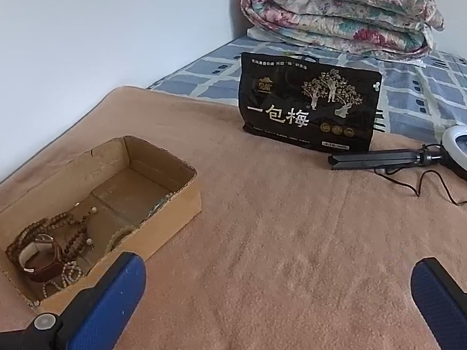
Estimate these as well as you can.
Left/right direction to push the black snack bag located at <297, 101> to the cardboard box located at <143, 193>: left.
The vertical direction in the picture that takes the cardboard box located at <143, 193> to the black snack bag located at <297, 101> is up.
